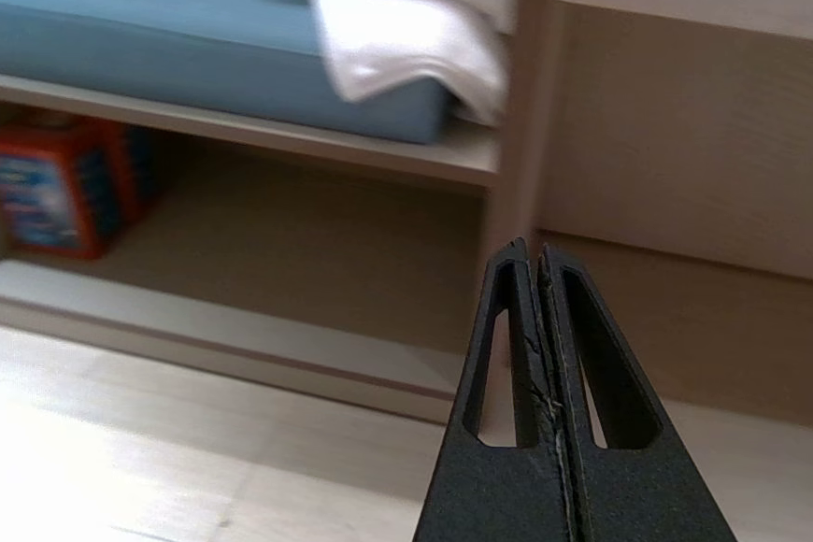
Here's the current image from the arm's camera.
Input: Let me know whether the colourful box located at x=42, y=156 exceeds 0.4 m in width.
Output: no
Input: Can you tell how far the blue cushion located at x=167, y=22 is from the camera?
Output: 0.597 m
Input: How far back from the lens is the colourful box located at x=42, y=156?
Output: 0.841 m
